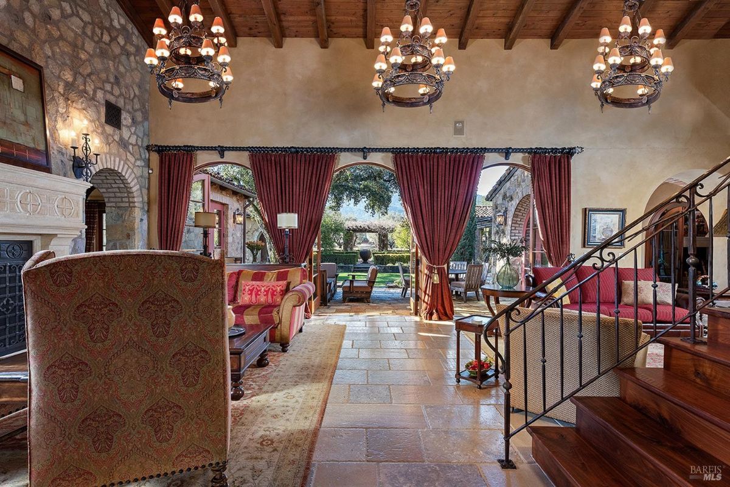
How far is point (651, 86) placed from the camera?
392 cm

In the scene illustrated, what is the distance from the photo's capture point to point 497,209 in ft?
38.4

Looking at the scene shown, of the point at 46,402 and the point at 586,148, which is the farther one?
the point at 586,148

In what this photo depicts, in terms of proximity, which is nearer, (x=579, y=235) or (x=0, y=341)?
(x=0, y=341)

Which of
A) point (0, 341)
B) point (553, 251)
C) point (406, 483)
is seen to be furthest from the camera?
point (553, 251)

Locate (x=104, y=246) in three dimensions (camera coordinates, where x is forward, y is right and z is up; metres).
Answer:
(7.52, -5.01, -0.06)

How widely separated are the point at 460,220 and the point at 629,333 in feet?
12.7

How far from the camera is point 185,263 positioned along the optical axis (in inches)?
61.9

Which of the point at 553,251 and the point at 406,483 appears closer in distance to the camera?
the point at 406,483

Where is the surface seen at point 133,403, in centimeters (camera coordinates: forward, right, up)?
(157, -93, -64)

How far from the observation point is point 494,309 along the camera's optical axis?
6.29 m

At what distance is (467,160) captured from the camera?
612 centimetres

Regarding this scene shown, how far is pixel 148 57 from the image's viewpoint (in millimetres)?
3656

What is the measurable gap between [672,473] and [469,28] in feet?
19.8

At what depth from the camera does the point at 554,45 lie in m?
6.17

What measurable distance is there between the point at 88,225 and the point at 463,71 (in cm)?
772

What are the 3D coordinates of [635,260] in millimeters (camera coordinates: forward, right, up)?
(2176, 1504, -96)

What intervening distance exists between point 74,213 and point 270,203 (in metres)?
2.52

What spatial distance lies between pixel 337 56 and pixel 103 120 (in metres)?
3.50

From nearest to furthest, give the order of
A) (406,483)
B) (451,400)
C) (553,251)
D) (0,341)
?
(406,483) → (451,400) → (0,341) → (553,251)

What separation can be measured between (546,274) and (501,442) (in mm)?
3243

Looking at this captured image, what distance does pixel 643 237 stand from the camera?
7.38 metres

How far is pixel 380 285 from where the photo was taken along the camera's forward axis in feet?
38.1
